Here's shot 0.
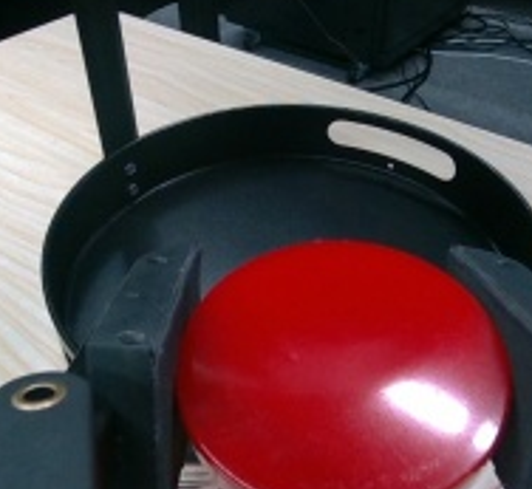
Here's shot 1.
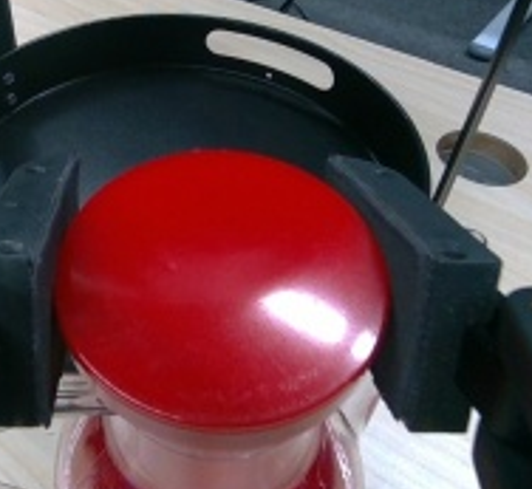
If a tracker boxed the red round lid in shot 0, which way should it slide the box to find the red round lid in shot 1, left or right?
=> Left
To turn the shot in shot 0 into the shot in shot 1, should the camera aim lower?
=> Yes
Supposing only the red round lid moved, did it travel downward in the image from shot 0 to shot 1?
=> No
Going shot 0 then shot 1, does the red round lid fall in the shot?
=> No
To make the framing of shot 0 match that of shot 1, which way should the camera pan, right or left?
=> Right
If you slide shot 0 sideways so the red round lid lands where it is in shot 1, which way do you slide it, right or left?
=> Left
